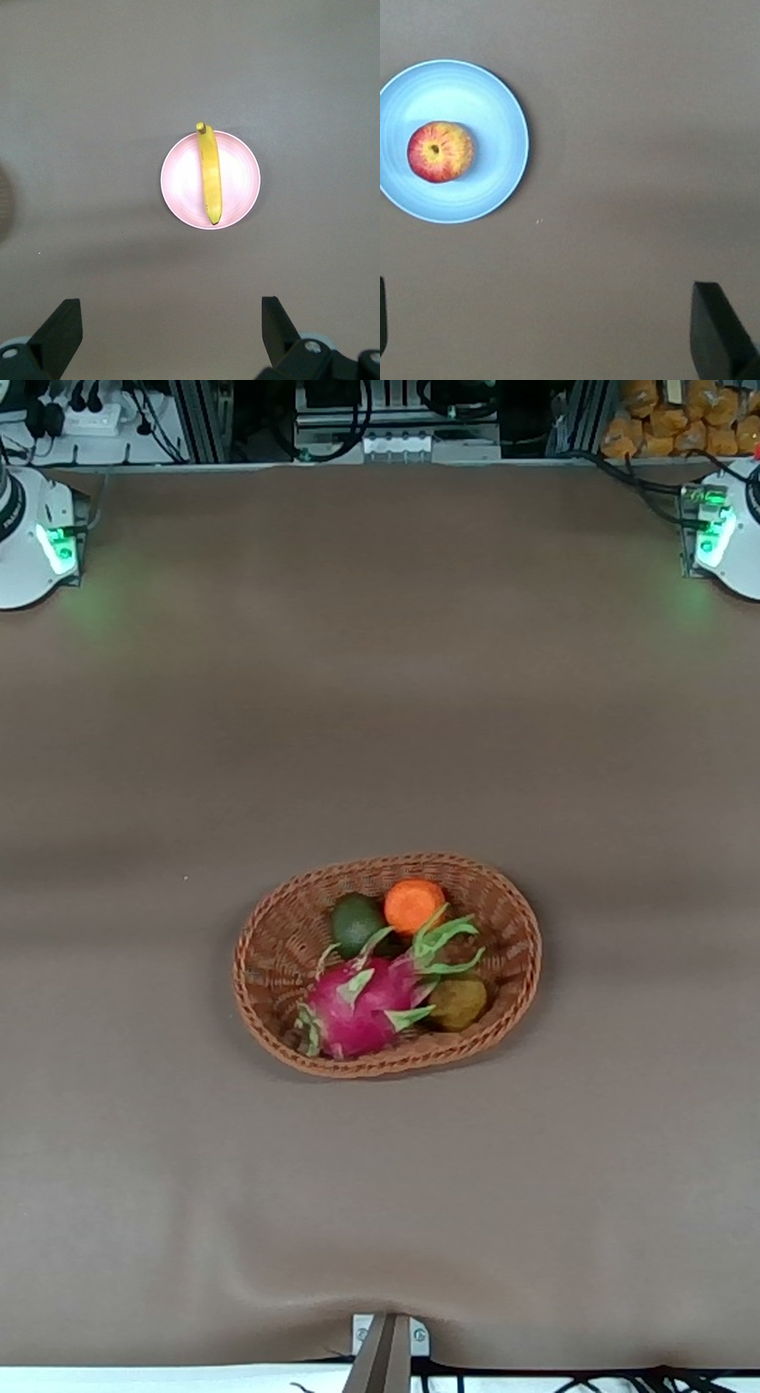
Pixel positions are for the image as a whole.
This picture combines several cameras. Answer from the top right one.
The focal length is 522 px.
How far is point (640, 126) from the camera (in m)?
0.649
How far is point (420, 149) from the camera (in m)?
0.591
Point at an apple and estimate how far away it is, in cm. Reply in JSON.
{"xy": [442, 152], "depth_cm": 59.2}
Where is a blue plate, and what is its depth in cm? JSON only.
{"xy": [499, 117], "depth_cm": 64.3}
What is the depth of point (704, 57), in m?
0.641
